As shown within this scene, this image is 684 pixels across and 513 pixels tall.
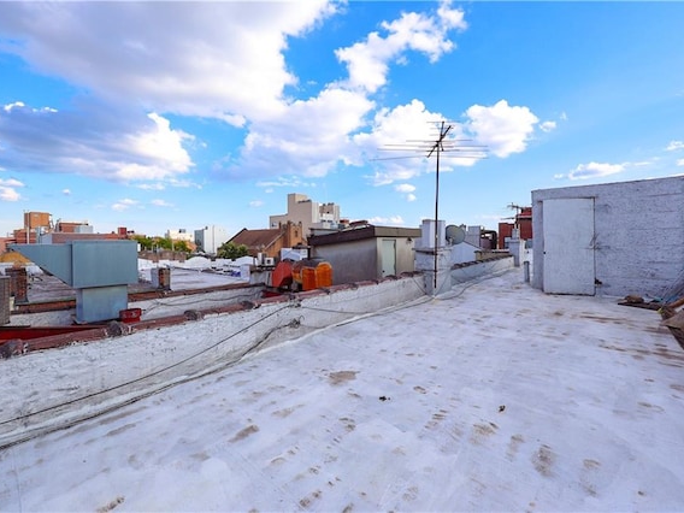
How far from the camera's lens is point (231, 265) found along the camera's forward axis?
87.7 feet

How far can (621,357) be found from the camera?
5198 mm

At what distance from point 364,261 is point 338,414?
8605 mm

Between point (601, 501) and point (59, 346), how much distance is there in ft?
16.4

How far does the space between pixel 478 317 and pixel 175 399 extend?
680 centimetres

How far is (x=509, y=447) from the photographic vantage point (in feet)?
9.65

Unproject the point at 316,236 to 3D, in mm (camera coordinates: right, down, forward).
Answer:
(-1150, -850, 14057)

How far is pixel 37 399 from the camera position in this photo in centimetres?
324

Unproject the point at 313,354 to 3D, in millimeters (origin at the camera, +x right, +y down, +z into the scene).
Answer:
(-492, 1673, 5512)

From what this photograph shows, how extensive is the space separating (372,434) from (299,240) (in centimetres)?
5092

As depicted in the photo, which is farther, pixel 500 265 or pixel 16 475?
pixel 500 265

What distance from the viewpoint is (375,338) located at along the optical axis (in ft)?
20.8

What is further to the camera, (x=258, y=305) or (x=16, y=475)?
(x=258, y=305)

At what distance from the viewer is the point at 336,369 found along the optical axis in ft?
15.9

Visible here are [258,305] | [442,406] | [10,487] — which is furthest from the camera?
[258,305]

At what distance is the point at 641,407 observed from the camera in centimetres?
362

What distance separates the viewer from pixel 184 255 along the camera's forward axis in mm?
42295

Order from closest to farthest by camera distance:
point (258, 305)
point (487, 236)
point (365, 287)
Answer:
point (258, 305) < point (365, 287) < point (487, 236)

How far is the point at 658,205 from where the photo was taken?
1012 cm

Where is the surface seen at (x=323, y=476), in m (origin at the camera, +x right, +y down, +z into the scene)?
(-0.15, 1.75, 2.58)

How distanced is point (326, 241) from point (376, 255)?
2.60m

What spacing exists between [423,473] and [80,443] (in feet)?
10.3

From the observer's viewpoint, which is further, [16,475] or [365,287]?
[365,287]
